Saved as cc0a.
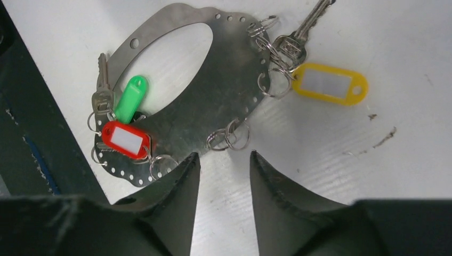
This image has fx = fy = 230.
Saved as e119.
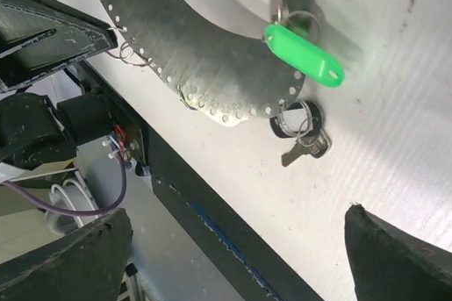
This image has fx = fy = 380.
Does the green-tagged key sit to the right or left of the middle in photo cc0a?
left
